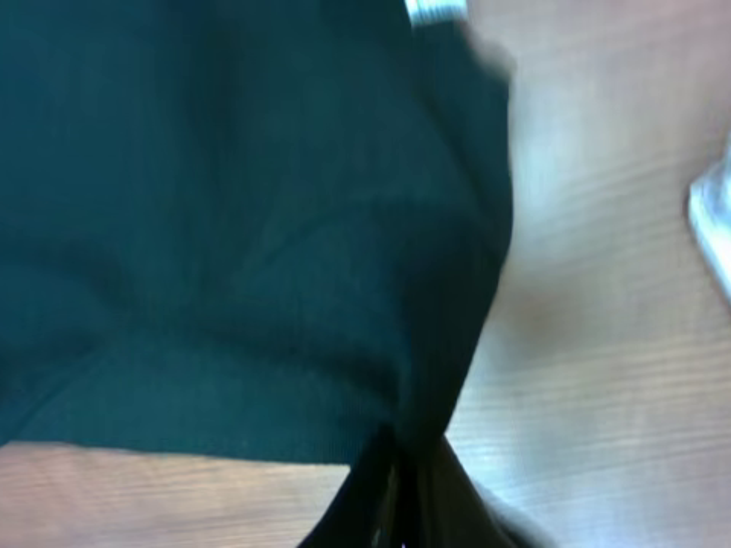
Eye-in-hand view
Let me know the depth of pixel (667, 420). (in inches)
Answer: The depth is 13.0in.
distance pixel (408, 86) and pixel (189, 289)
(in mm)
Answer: Approximately 223mm.
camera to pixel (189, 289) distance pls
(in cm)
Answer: I'd say 38.1cm.
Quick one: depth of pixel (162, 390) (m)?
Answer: Estimated at 0.398m.
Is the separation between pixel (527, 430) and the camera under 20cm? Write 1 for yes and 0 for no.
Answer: 0
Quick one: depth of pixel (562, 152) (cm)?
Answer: The camera is 34.8cm from pixel (562, 152).
